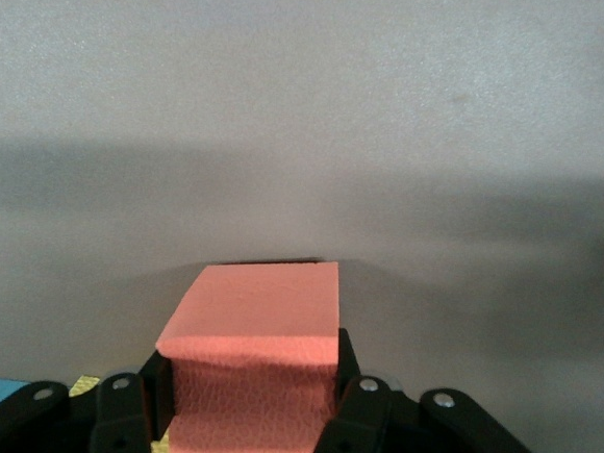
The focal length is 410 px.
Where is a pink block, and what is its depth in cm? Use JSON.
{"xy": [250, 338], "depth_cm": 13.0}
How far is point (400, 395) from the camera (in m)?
0.115
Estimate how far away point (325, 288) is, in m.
0.162
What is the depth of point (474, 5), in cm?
16.9
